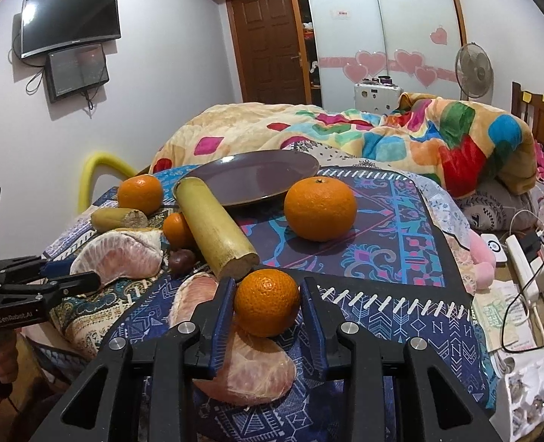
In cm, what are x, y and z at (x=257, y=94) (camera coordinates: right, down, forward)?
(-17.2, -154.1, 255.3)

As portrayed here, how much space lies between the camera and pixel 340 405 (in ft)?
0.275

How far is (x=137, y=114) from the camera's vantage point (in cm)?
131.3

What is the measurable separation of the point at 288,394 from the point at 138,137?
1713 mm

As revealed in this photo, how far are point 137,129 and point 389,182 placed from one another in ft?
5.357

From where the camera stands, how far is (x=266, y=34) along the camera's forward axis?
2062mm

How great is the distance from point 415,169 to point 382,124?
538mm

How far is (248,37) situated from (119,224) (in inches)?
114.19

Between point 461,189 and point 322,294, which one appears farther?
point 461,189

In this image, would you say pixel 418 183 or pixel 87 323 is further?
pixel 418 183

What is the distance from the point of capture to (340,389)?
9.2 centimetres

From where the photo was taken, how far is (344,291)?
0.481 ft

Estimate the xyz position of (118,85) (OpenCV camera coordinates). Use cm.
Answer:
(-99.5, -90.2, 109.5)

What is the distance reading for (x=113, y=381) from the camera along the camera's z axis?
43 millimetres

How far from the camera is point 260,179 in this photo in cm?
31.6

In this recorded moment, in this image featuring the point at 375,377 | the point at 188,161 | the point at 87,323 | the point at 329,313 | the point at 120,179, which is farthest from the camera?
the point at 120,179

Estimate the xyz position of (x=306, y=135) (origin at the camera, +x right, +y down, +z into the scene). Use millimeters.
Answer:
(83, -204, 532)

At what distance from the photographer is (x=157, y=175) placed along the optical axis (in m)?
0.424

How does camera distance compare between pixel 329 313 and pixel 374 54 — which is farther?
pixel 374 54

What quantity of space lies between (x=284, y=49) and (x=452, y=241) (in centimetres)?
266.1

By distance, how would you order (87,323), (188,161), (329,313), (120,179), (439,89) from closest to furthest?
(329,313) < (87,323) < (188,161) < (120,179) < (439,89)

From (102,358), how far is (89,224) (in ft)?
1.138

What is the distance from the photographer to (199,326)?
0.076 metres
